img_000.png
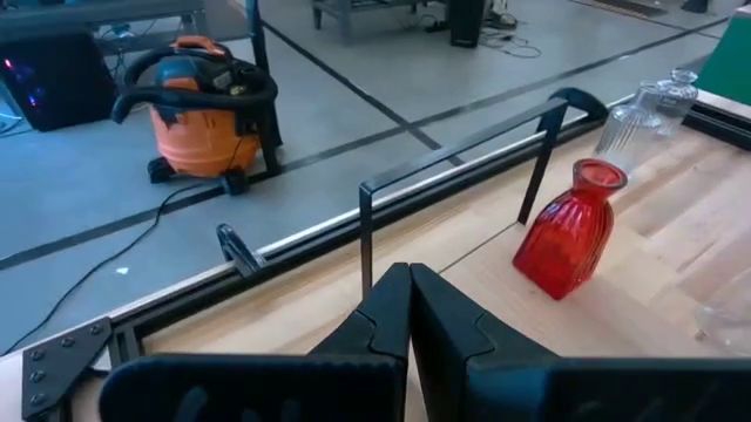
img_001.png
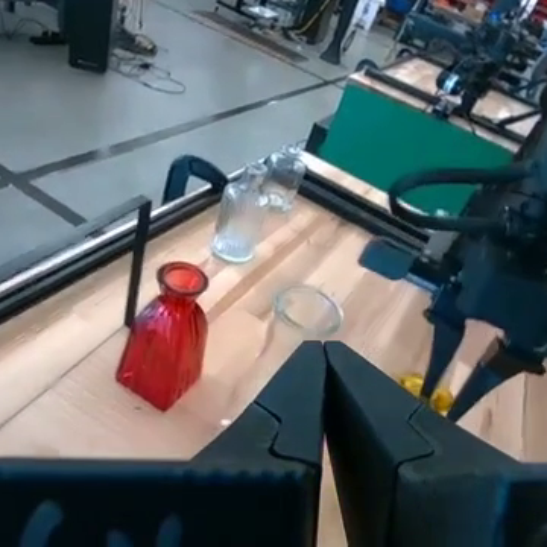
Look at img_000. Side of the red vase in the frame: right.
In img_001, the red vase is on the left.
